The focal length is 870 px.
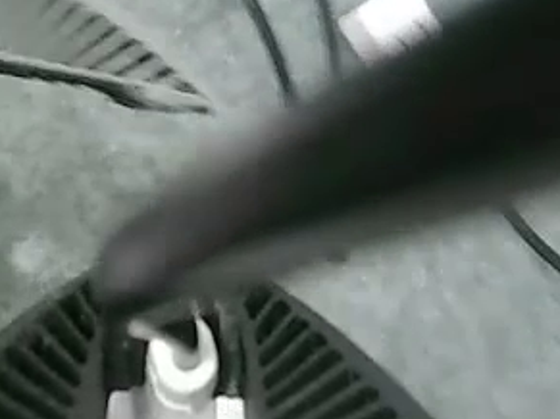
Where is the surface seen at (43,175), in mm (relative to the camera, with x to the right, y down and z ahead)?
(-83, -12, 300)

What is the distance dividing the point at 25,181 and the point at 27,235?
1.9cm

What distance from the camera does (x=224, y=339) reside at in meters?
0.123

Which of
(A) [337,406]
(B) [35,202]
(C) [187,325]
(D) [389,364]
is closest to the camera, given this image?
(A) [337,406]

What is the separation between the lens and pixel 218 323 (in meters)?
0.123

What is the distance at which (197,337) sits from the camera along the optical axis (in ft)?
0.405

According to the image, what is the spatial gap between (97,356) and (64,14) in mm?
64

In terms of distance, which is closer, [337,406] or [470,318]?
[337,406]

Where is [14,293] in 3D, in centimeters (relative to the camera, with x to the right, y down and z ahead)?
(-8.9, 2.8, 29.1)

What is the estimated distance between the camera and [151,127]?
31.7 cm

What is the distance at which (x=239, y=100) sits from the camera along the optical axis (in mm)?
332

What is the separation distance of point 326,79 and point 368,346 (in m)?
0.106

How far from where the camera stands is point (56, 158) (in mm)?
303

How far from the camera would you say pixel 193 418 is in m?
0.127

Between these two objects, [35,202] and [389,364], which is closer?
[35,202]

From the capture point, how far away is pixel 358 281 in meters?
0.339

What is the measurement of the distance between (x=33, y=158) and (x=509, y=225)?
196 millimetres

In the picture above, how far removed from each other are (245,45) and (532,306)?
159 mm

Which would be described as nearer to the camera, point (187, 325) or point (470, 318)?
point (187, 325)

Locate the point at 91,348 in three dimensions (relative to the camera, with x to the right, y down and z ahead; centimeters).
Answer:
(-2.3, 1.7, 10.9)

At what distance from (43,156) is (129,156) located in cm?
3.1

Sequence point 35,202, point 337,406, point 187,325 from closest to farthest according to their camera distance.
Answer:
point 337,406, point 187,325, point 35,202

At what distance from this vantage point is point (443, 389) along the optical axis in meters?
0.345
